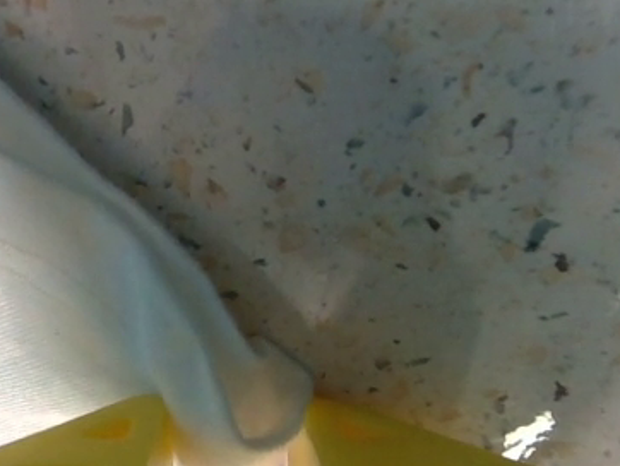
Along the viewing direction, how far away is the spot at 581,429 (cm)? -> The distance from the camera to the spot at 581,429 is 8.7 cm.
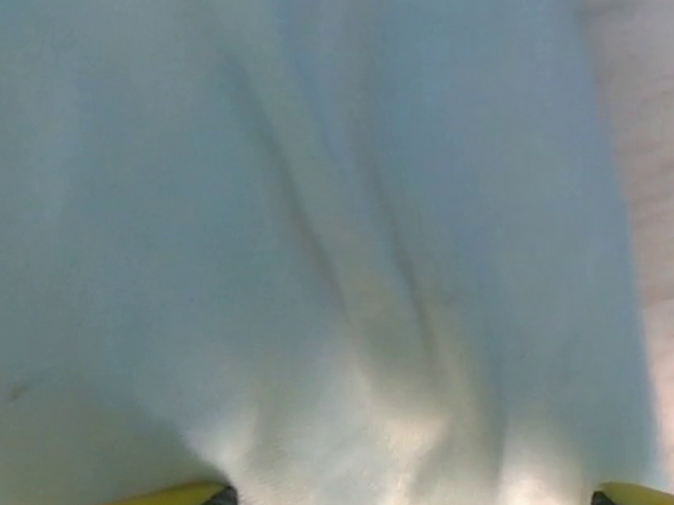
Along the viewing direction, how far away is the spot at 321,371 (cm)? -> The distance from the camera to the spot at 321,371 is 8.8 cm.
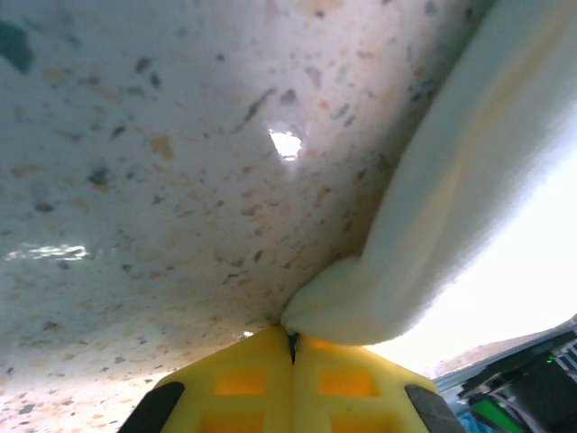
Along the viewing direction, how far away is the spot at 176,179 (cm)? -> The distance from the camera to the spot at 176,179 is 4.6 cm.
